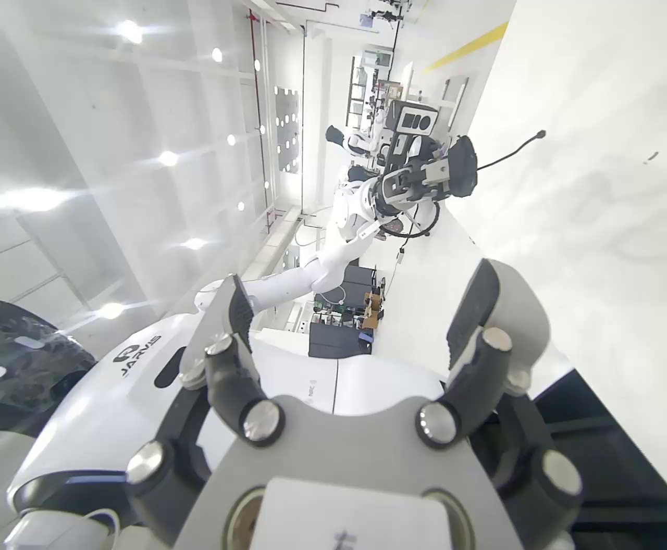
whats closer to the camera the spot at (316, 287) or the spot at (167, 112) The spot at (316, 287) is nearer.
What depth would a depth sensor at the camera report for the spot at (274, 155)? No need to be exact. 7.0 meters or so.
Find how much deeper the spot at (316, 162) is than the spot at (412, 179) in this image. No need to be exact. Estimated 6.7 meters.
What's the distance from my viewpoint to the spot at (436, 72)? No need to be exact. The spot at (436, 72) sits about 3.2 meters away.
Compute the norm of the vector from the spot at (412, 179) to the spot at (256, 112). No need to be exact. My estimate is 8.0 meters.
